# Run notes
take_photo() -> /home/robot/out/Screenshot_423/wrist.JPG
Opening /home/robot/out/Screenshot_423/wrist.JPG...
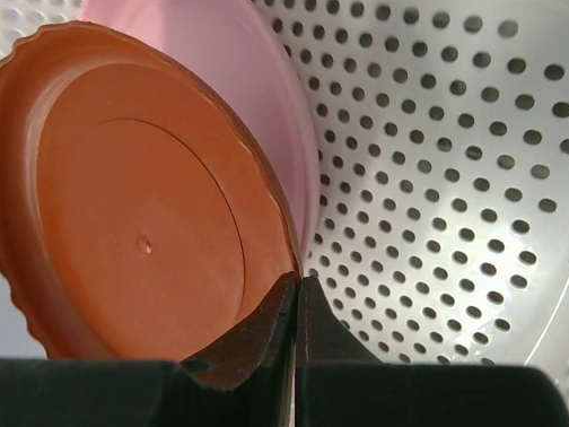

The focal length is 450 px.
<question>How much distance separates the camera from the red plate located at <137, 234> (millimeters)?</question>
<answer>195mm.</answer>
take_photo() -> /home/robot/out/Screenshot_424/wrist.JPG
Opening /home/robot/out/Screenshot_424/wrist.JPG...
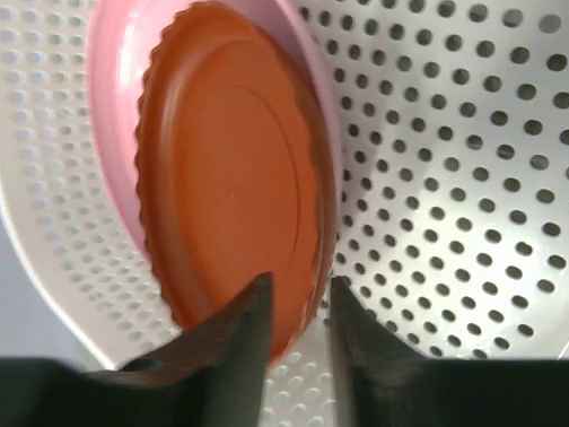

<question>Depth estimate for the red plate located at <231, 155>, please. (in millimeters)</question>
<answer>217mm.</answer>
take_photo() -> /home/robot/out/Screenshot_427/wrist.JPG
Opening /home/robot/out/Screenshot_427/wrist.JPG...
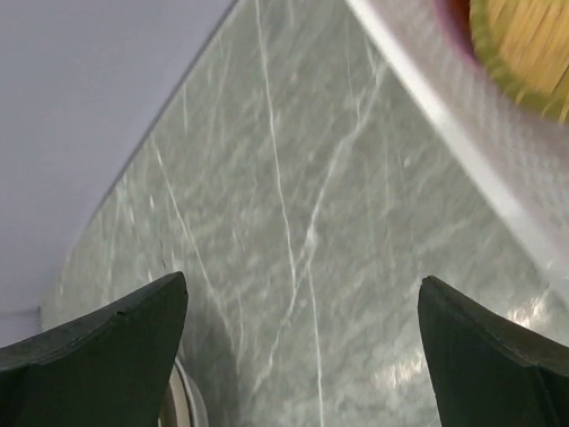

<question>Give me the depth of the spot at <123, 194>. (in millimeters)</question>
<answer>652mm.</answer>
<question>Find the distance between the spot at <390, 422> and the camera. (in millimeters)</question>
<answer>287mm.</answer>
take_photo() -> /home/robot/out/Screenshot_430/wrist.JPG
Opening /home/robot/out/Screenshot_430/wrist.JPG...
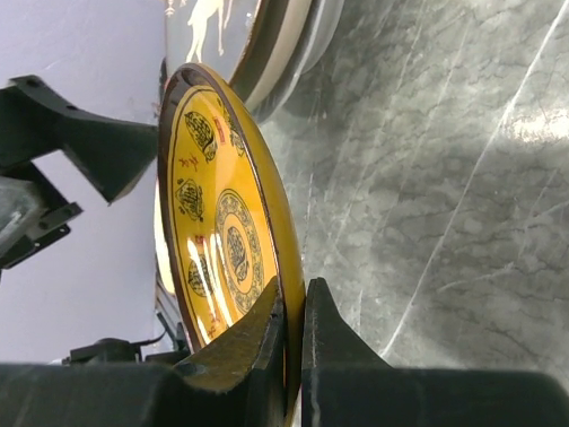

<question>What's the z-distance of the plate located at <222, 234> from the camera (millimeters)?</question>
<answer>206mm.</answer>
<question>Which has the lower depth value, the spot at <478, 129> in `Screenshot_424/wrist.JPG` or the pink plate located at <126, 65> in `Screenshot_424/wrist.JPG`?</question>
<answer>The spot at <478, 129> in `Screenshot_424/wrist.JPG`.</answer>
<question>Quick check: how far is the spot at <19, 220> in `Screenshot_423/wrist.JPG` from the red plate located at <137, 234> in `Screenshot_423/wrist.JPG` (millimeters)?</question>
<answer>74mm.</answer>
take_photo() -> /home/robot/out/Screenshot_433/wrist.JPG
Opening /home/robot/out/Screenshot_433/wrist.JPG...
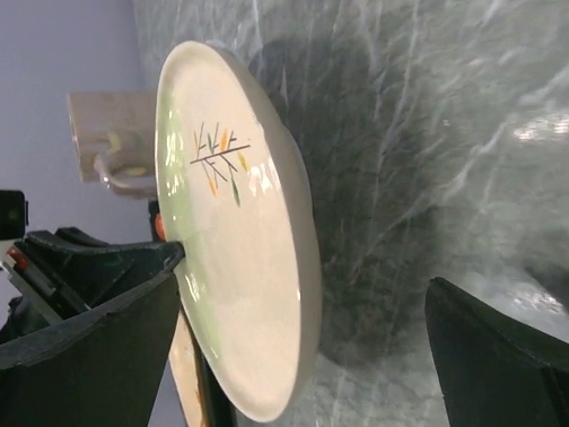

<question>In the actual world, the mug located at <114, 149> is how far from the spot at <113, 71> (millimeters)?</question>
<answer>391mm.</answer>
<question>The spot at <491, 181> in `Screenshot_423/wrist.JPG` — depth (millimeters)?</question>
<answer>161mm.</answer>
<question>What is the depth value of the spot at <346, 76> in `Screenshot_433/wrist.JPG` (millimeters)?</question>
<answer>221mm.</answer>
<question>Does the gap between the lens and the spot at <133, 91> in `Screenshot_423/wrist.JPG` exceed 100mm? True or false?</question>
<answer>True.</answer>
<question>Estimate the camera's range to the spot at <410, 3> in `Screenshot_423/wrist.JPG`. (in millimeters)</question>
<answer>163mm.</answer>
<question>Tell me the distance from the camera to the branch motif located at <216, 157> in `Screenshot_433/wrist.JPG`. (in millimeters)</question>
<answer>252mm.</answer>
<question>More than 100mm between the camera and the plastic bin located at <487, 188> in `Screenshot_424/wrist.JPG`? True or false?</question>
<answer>True.</answer>
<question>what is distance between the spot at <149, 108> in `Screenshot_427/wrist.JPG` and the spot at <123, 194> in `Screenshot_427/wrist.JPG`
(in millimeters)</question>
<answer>132mm.</answer>
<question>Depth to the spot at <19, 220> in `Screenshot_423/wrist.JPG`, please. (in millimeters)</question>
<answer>225mm.</answer>
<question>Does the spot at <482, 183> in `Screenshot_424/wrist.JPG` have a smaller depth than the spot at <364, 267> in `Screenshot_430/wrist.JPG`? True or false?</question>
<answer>True.</answer>
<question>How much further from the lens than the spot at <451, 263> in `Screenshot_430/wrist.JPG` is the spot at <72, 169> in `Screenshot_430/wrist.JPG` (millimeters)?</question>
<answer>533mm.</answer>
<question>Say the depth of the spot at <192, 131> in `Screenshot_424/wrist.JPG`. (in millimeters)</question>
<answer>234mm.</answer>
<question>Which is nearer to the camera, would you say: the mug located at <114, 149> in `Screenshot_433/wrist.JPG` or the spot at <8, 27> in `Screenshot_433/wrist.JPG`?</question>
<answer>The mug located at <114, 149> in `Screenshot_433/wrist.JPG`.</answer>
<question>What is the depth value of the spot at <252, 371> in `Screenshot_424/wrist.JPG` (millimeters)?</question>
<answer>109mm.</answer>
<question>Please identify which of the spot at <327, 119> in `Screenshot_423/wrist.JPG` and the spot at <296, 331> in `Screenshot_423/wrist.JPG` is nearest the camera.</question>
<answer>The spot at <296, 331> in `Screenshot_423/wrist.JPG`.</answer>
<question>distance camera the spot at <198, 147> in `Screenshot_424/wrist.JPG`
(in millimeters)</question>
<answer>234mm.</answer>
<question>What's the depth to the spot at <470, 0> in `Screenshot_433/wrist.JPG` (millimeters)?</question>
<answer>149mm.</answer>
